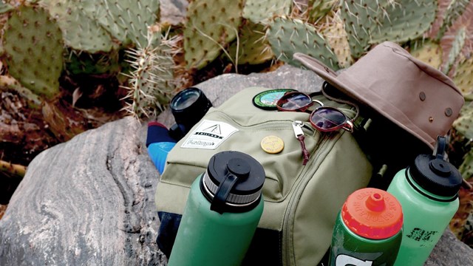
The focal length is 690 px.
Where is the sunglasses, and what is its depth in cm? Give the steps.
Position in the image: (319, 113)
Edge pixels: (279, 98), (352, 123)
Apparent span = √((352 − 279)² + (123 − 98)²) = 77 px
True span ≈ 12.1 cm
Distance from the camera = focal length × true span / apparent span = 690 × 12.1 / 77 = 108.4 cm
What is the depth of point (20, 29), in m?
1.493
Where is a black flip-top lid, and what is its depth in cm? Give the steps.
Position in the image: (233, 181)
Edge pixels: (211, 200), (257, 161)
Apparent span = √((257 − 211)² + (200 − 161)²) = 60 px
True span ≈ 7.9 cm
Distance from the camera = focal length × true span / apparent span = 690 × 7.9 / 60 = 90.8 cm
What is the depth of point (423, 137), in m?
1.097
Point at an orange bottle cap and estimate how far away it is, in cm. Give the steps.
Position in the image: (372, 213)
Edge pixels: (343, 205), (402, 222)
Apparent span = √((402 − 343)² + (222 − 205)²) = 61 px
True span ≈ 7.8 cm
Distance from the camera = focal length × true span / apparent span = 690 × 7.8 / 61 = 88.2 cm
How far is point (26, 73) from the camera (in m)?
1.545
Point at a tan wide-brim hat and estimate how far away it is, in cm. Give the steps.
Position in the image: (397, 89)
Edge pixels: (295, 53), (457, 114)
Apparent span = √((457 − 295)² + (114 − 53)²) = 173 px
True span ≈ 27.9 cm
Distance from the camera = focal length × true span / apparent span = 690 × 27.9 / 173 = 111.3 cm
